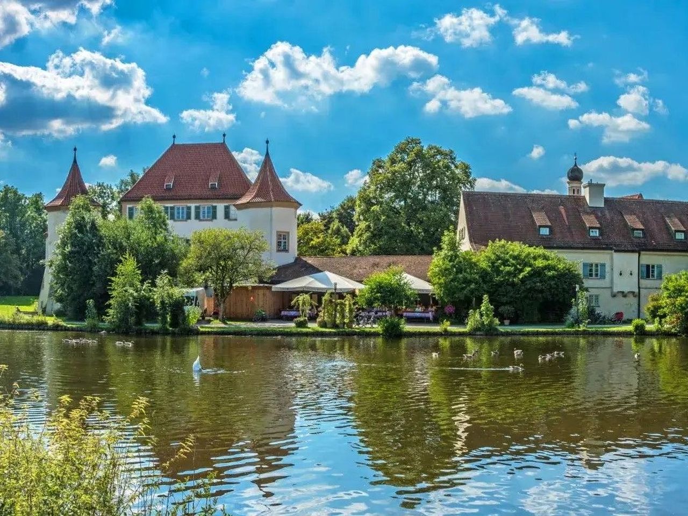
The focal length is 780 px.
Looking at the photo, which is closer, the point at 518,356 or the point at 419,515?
the point at 419,515

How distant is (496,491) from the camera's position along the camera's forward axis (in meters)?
11.7

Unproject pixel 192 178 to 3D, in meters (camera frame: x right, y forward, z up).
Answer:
(-11.93, 61.53, 6.29)

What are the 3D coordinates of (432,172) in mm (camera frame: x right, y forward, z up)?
(6969, 61125, 6674)

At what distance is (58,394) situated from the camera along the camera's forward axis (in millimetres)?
19625

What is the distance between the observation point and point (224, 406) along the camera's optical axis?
1811 centimetres

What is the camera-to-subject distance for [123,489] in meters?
9.05

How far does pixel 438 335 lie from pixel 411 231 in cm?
2184

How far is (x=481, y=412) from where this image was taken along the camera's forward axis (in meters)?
17.7

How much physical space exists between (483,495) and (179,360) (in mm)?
17994

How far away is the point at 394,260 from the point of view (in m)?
51.8

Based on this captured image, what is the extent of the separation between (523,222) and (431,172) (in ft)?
32.8

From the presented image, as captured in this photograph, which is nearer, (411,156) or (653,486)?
(653,486)

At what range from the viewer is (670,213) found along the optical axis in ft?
184

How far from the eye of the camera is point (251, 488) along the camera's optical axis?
11.6m

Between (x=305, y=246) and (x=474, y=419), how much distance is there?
5328 cm

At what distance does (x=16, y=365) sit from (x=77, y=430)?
722 inches

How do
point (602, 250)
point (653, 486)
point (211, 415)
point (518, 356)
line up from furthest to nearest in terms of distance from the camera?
point (602, 250), point (518, 356), point (211, 415), point (653, 486)

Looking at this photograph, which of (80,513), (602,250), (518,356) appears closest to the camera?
(80,513)

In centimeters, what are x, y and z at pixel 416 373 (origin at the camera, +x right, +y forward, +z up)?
(226, 2436, -362)

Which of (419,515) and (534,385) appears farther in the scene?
(534,385)

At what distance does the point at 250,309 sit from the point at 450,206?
21.1m

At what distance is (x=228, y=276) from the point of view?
44.7m
